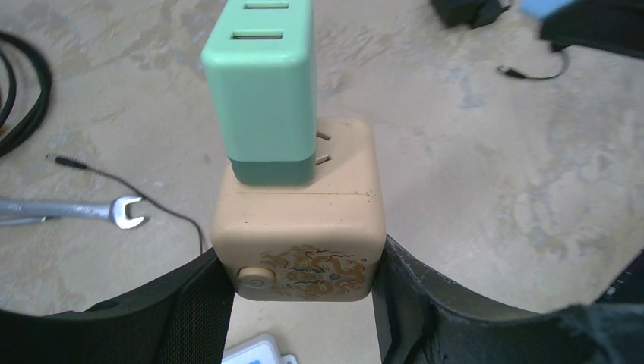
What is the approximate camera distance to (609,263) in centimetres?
35.2

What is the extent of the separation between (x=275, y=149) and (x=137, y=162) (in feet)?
0.966

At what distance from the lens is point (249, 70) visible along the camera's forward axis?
72 mm

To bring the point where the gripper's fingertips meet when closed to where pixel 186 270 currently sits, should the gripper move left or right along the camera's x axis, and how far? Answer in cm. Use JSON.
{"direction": "left", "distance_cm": 3.5}

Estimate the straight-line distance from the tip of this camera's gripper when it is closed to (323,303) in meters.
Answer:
0.192

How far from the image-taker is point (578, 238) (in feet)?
1.161

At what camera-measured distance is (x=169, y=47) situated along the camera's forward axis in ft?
1.159

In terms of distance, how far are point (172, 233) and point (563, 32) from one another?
34.5cm

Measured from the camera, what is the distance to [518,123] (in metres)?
0.375

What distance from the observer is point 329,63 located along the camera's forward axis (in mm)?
368

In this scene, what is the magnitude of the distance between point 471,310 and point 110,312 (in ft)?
0.237

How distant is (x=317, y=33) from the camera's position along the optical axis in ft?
1.225

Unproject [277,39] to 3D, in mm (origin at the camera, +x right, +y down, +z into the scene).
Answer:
(-12, -34, 75)

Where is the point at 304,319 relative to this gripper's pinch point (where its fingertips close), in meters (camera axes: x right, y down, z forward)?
(-0.013, 0.105, 0.164)

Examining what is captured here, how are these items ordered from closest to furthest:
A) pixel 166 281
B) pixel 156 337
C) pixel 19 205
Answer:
pixel 156 337, pixel 166 281, pixel 19 205

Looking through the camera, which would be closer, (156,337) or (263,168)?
(156,337)

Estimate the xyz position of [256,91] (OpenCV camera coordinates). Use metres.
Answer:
(-0.017, -0.022, 0.076)

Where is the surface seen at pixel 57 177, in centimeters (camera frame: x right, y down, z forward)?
(-26.4, -0.8, 31.6)

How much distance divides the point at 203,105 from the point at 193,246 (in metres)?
0.147

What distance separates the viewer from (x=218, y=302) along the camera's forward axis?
112mm

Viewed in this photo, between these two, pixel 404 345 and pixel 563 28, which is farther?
pixel 563 28

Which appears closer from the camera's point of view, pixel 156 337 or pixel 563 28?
pixel 156 337

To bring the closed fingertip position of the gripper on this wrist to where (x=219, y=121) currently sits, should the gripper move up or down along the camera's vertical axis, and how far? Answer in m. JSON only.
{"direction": "up", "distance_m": 0.041}

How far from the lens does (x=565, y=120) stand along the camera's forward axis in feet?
1.255

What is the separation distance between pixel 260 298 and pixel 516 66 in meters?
0.414

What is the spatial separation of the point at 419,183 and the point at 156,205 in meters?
0.268

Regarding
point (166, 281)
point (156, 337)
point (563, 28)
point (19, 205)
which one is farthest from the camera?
point (19, 205)
